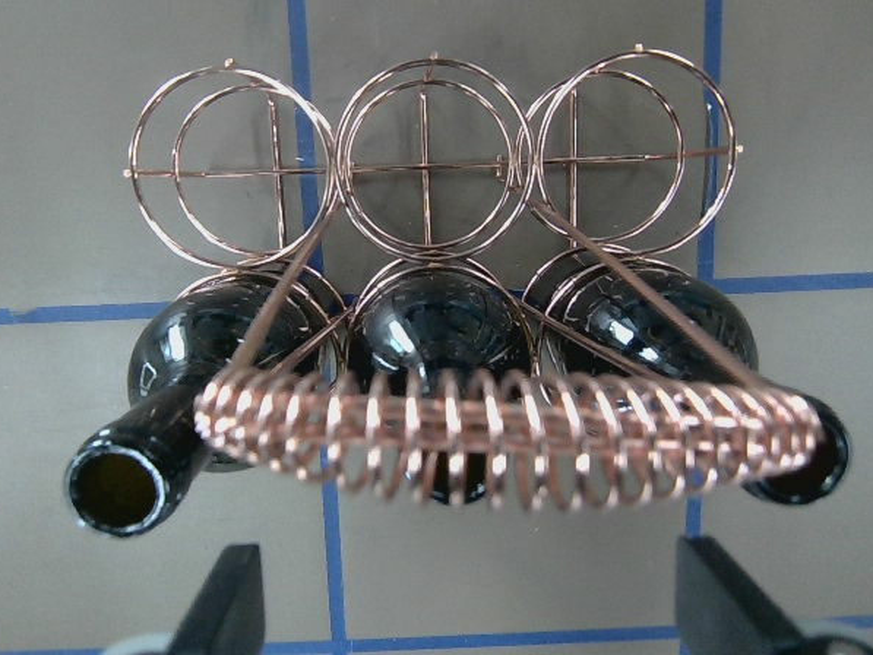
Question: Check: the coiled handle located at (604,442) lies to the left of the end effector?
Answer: Nope.

